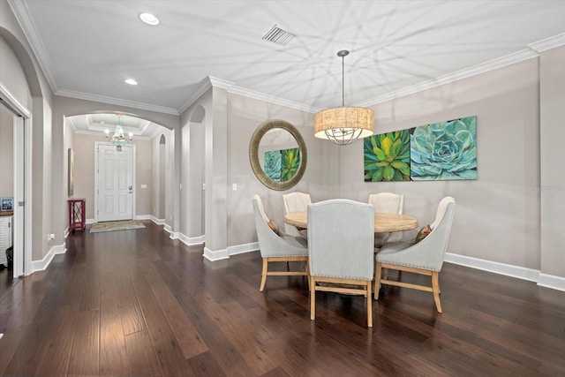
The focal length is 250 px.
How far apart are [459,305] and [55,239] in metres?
5.44

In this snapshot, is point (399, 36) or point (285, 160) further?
point (285, 160)

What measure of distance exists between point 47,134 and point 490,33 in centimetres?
551

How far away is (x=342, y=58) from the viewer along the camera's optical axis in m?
3.02

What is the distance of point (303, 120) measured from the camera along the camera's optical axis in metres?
4.87

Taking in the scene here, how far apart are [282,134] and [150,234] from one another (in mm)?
3630

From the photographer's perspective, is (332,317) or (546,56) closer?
(332,317)

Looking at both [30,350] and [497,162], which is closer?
[30,350]

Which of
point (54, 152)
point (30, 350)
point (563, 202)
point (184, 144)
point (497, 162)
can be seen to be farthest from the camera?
point (184, 144)

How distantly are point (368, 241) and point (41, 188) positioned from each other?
396 cm

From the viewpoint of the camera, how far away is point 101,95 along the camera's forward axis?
4148mm

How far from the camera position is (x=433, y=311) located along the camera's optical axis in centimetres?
213

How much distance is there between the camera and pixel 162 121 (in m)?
4.87

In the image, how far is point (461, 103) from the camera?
3.34m

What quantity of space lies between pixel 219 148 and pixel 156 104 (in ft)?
6.34

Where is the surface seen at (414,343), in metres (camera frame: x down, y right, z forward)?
(1.07, 0.91, 1.70)

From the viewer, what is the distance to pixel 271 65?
320 centimetres

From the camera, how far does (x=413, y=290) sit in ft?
8.51

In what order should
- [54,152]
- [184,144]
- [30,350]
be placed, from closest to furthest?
[30,350] → [54,152] → [184,144]

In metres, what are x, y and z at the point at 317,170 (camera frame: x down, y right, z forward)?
(-0.36, 0.72, 5.07)

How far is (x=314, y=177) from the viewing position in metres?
5.02

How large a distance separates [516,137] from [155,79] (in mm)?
4710

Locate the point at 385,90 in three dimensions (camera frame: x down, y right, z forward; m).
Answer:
(-1.59, 1.67, 4.01)
